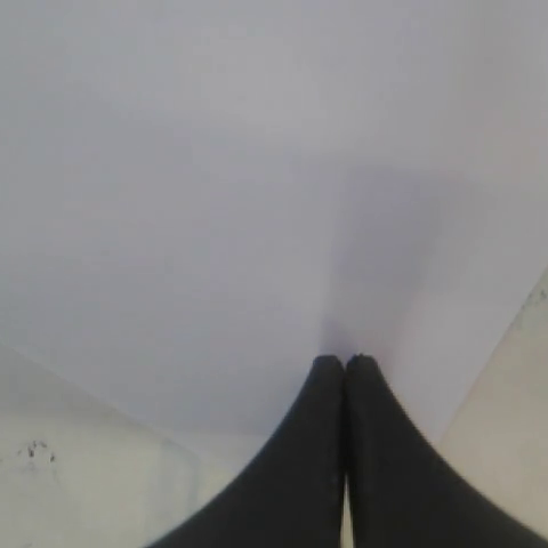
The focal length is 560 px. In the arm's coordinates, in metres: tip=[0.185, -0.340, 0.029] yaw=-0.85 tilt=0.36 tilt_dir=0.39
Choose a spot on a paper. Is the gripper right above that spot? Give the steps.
Paper: pixel (257, 171)
Spot straight below the gripper: (337, 386)
Gap right in the picture: about -0.019 m
Gap up in the picture: about 0.048 m
Picture right, in the arm's axes = (cos(yaw), sin(yaw)) = (cos(-0.85), sin(-0.85)) = (0.660, -0.751)
Picture up, in the arm's axes = (-sin(yaw), cos(yaw)) = (0.751, 0.660)
Move = gap right * picture right + gap up * picture up = -0.019 * (0.660, -0.751) + 0.048 * (0.751, 0.660) = (0.024, 0.046) m
Goal = tip + move = (0.185, -0.340) + (0.024, 0.046) = (0.209, -0.294) m
Distance to move = sqrt(0.024^2 + 0.046^2) = 0.052 m
Lined up (within 0.02 m)? 0.052 >= 0.02, so no
